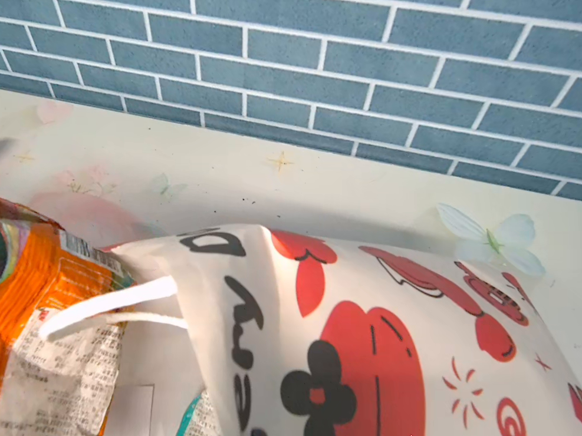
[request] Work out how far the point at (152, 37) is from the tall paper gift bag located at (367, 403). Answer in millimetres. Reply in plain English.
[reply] A straight line from the point at (152, 37) to the tall paper gift bag located at (367, 403) would be 496 millimetres long.
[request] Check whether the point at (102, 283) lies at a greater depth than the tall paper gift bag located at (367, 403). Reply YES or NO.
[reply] YES
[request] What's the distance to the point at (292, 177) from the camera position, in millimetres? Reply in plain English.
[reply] Measured from the camera, the point at (292, 177) is 499 millimetres away.
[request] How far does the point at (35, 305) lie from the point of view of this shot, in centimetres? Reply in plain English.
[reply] The estimated depth of the point at (35, 305) from the camera is 13.8 centimetres.
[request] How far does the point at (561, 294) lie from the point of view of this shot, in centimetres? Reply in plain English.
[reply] The camera is separated from the point at (561, 294) by 43.8 centimetres.
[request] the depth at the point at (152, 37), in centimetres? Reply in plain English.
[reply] The point at (152, 37) has a depth from the camera of 48.8 centimetres.
